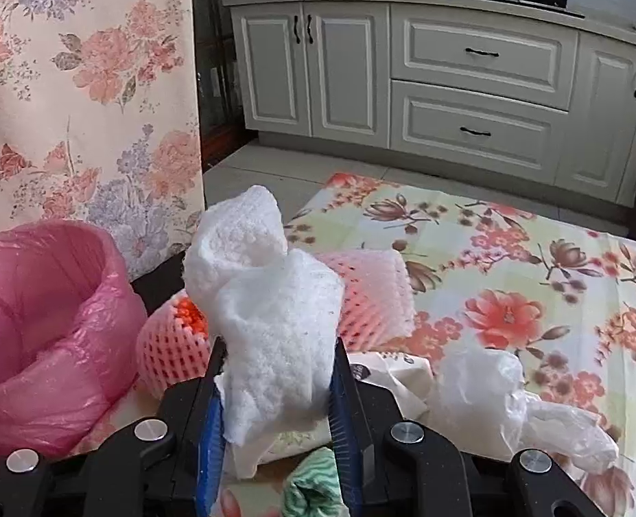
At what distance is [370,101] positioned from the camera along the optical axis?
170.9 centimetres

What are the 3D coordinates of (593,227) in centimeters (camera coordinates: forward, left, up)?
(147.9, -114.5, 11.8)

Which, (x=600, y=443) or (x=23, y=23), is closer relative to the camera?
(x=600, y=443)

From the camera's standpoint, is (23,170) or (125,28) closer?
(23,170)

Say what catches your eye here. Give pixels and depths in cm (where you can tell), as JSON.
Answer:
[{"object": "crumpled clear-white plastic bag", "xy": [493, 399]}, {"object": "green-and-white striped scrap", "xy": [308, 502], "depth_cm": 19.7}]

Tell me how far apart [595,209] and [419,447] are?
1840 mm

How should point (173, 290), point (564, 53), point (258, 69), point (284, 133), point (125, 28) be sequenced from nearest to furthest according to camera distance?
point (125, 28) → point (173, 290) → point (564, 53) → point (258, 69) → point (284, 133)

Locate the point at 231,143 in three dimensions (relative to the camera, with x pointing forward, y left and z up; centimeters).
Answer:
(213.2, 44.7, 60.1)

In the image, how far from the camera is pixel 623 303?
1.148 ft

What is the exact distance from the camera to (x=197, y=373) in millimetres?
266

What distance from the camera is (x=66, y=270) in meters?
0.404

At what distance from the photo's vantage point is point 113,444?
0.070 metres

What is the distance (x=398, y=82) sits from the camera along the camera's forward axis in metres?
1.600

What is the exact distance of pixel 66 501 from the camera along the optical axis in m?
0.060

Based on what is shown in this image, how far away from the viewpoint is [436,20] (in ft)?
4.515

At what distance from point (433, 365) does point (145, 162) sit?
0.536m

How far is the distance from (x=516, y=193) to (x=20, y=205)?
1.731 m

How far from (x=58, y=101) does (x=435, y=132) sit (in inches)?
58.90
